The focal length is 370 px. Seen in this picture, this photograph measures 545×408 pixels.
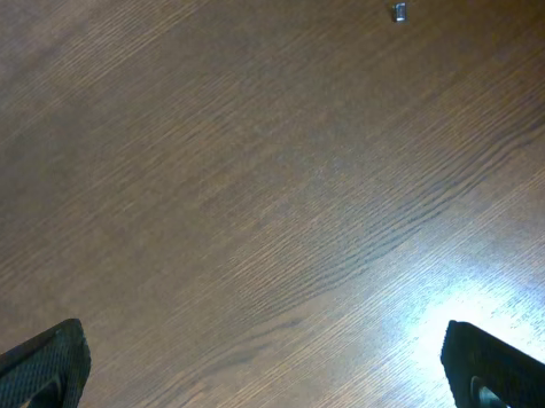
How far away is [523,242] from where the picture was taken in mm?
342

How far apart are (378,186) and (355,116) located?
0.066 metres

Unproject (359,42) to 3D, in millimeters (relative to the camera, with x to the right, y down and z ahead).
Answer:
(80, -147, 338)

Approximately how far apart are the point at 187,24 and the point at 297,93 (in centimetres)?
11.6

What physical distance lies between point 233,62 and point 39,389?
0.999 feet

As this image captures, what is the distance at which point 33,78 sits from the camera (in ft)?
1.050

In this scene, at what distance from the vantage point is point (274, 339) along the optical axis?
12.85 inches

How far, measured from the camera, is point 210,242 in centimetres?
32.5

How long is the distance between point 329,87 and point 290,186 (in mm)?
96

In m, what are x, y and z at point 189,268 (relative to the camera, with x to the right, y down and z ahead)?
(-0.072, 0.056, 0.324)

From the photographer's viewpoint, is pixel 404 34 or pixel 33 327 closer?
pixel 33 327

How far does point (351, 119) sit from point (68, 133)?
25.0cm

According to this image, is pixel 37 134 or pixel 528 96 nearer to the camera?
pixel 37 134

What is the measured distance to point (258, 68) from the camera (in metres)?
0.332

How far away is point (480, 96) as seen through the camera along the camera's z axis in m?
0.344

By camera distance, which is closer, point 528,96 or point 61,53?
point 61,53

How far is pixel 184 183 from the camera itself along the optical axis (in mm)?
325

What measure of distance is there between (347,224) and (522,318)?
0.184 metres

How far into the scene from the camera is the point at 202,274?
1.064 ft

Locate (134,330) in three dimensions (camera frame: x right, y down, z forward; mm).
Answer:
(-119, 109, 319)

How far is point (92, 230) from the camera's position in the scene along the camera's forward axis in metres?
0.320
